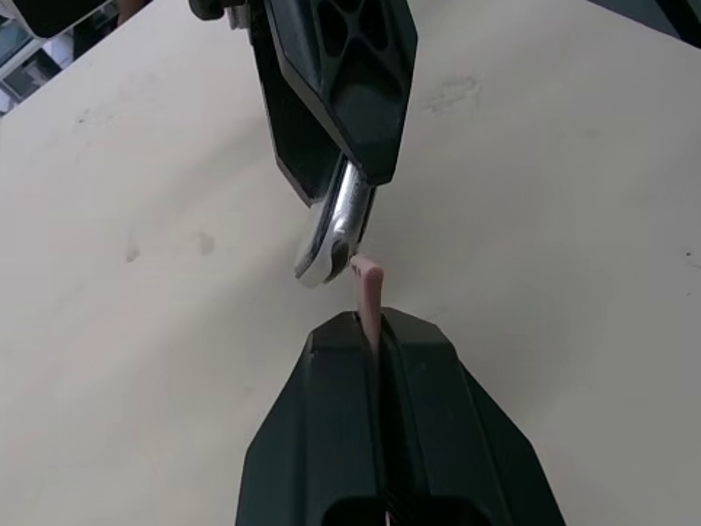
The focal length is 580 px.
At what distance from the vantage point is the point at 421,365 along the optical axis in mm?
73

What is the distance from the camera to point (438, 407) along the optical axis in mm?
68

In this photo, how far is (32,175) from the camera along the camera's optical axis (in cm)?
45.6

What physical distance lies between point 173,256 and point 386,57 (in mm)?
205

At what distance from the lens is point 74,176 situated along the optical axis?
1.347 feet

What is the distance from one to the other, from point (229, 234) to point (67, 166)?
23.1cm

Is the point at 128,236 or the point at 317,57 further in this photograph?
the point at 128,236

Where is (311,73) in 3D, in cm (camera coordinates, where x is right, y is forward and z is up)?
(-0.7, 10.5, 3.4)

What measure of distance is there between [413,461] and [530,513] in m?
0.013

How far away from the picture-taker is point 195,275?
268 millimetres

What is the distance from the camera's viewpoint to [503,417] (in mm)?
70

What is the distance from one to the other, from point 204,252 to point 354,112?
0.185 m

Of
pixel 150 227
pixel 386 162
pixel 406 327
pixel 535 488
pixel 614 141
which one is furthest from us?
pixel 150 227

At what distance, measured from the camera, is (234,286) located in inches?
9.80

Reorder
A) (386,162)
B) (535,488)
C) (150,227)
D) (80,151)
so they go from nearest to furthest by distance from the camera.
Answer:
(535,488)
(386,162)
(150,227)
(80,151)

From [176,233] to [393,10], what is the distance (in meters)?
0.214

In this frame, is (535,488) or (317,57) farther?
(317,57)

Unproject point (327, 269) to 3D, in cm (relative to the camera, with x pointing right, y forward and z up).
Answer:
(-0.5, 11.4, -0.2)

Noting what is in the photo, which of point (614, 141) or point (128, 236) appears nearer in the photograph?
point (614, 141)

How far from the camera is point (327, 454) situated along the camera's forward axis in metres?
0.061

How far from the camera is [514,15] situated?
0.272 m

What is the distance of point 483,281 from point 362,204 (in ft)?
0.297

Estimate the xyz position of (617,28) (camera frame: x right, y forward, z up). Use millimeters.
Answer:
(106, 234, 94)
